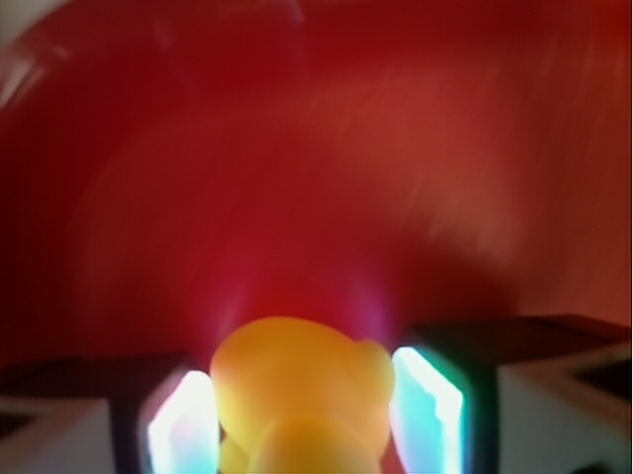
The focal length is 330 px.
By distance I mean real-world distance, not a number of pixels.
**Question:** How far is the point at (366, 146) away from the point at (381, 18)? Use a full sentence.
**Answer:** The straight-line distance between the point at (366, 146) and the point at (381, 18) is 2.6 cm.

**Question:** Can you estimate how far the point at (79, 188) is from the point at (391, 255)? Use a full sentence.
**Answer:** The point at (391, 255) and the point at (79, 188) are 7.3 cm apart.

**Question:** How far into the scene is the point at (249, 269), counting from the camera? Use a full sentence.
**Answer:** From the viewpoint of this photo, the point at (249, 269) is 7.5 cm away.

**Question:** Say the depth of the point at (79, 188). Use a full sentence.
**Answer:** The point at (79, 188) appears at a camera distance of 7.1 cm.

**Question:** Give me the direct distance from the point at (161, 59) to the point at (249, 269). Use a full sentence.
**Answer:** Measured in 3D, the distance from the point at (161, 59) to the point at (249, 269) is 4.9 cm.

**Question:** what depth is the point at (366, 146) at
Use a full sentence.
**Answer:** From the look of it, the point at (366, 146) is 7.1 cm from the camera.

